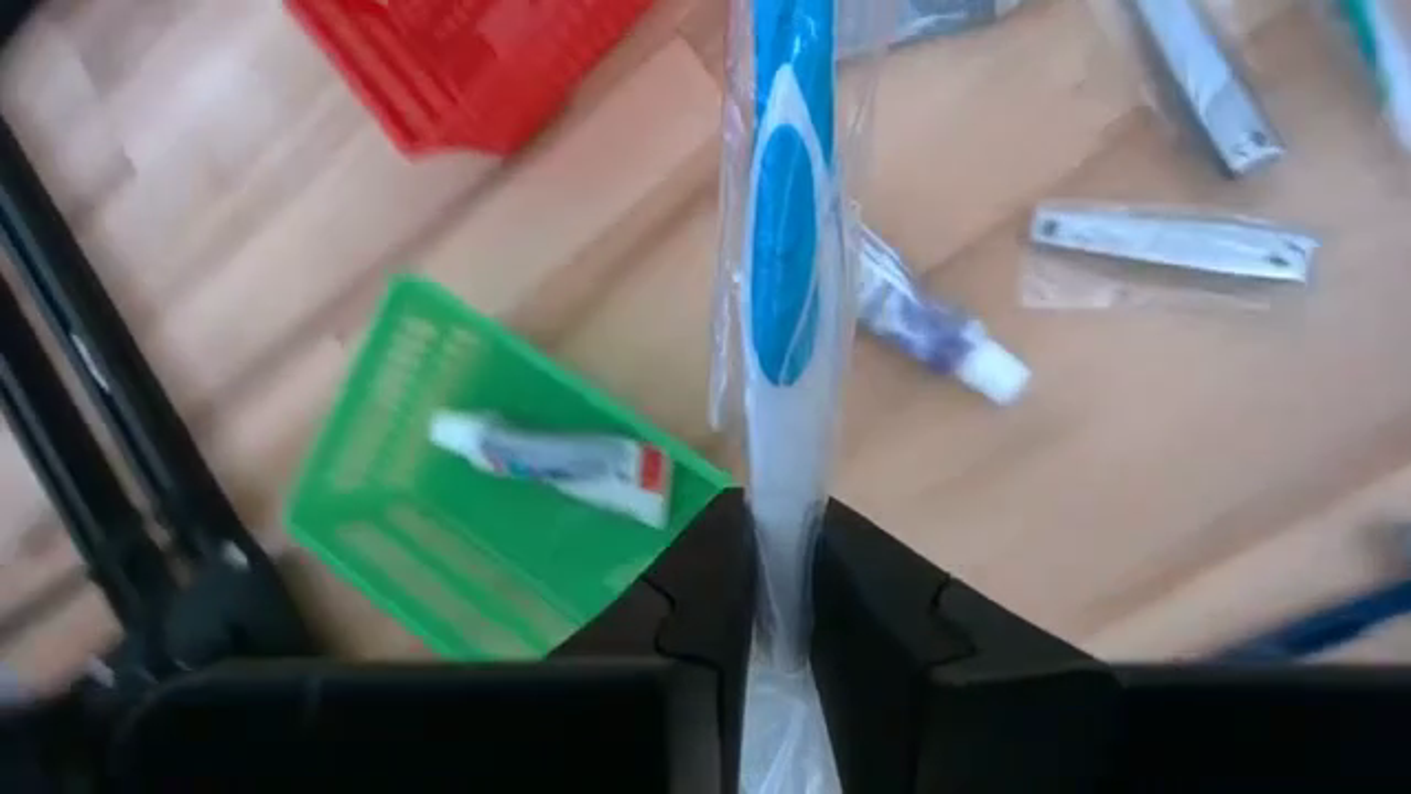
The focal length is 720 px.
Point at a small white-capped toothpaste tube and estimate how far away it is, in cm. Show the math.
Position in the image: (609, 470)
Edge pixels: (433, 415), (668, 491)
Size in the image = √((668 − 433)² + (491 − 415)²) = 247 px
Actual size ≈ 10.4 cm
Depth = focal length × actual size / size in the image = 720 × 10.4 / 247 = 30.3 cm
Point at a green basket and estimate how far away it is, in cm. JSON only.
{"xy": [488, 559], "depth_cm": 31.2}
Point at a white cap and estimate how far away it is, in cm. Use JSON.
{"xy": [993, 371], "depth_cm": 24.0}
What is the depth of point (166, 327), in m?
0.363
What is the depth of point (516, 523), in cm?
31.0
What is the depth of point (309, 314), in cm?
33.7
